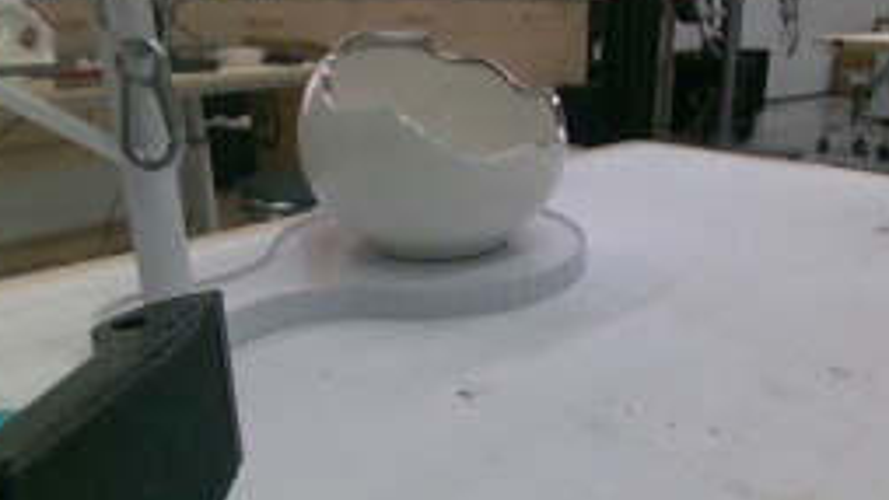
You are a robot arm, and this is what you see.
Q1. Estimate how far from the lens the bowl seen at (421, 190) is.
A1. 13.4 inches

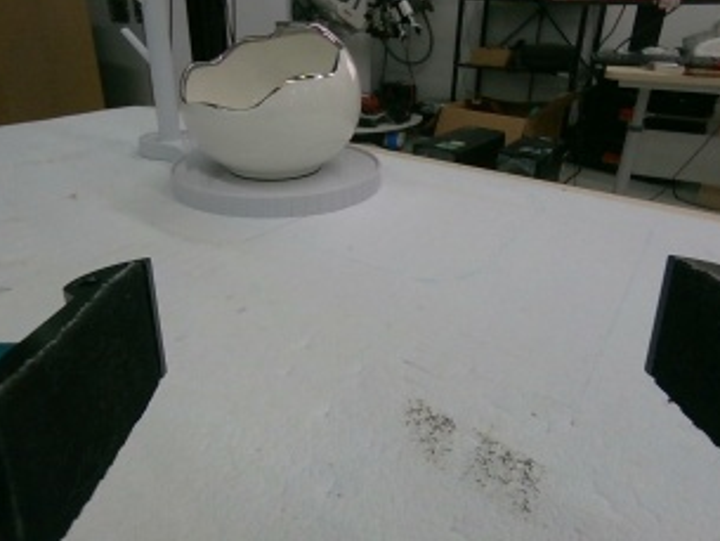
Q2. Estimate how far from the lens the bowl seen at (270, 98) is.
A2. 12.8 inches

